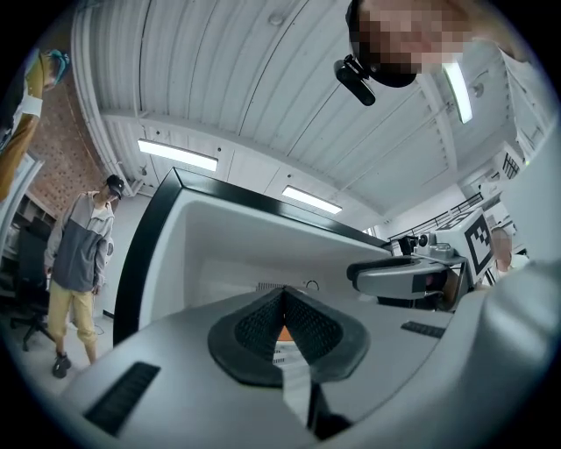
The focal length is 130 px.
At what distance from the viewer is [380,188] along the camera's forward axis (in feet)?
7.45

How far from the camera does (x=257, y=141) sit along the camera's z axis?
1629 millimetres

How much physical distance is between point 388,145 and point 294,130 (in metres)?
1.43

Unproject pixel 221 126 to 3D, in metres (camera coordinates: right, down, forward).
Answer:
(-0.786, -1.265, 1.402)

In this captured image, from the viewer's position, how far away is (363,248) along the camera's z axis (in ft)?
0.68

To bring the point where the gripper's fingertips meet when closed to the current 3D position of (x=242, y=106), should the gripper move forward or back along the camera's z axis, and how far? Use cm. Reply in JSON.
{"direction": "forward", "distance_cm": 109.6}

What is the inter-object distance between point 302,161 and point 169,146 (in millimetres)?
1856

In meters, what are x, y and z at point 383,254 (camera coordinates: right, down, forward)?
(0.218, 0.066, 0.241)

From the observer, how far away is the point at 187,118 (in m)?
1.23

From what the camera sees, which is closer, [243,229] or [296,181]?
[243,229]

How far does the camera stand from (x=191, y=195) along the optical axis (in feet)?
0.35

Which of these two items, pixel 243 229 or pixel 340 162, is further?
pixel 340 162

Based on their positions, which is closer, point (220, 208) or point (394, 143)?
point (220, 208)

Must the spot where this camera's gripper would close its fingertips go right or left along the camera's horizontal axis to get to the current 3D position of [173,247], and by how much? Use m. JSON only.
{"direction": "left", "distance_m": 0.102}

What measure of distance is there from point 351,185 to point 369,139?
0.92 metres

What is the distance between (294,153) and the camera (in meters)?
1.80

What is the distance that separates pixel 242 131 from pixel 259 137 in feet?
0.76

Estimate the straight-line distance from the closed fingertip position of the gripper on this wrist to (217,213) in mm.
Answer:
96

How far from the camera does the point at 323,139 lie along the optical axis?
62.05 inches

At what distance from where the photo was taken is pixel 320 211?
322.4cm

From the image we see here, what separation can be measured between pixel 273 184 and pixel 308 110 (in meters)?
1.36

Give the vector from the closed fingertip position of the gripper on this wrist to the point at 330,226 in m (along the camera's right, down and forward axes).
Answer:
(0.058, -0.050, 0.067)

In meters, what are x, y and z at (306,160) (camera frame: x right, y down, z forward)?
(0.372, -0.969, 1.896)

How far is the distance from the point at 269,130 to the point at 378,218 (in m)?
3.17

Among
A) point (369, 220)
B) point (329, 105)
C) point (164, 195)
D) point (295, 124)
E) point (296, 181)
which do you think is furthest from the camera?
point (369, 220)

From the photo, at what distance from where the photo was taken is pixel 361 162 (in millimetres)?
1831

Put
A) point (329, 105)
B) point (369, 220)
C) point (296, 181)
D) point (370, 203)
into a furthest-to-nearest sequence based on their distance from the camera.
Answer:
point (369, 220)
point (370, 203)
point (296, 181)
point (329, 105)
